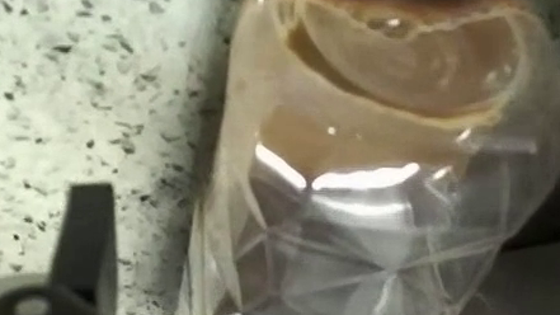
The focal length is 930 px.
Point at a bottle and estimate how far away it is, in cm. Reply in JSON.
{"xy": [389, 161], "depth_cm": 15.9}
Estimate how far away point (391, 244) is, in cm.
17.0
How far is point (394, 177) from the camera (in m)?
0.16
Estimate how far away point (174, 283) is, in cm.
28.5
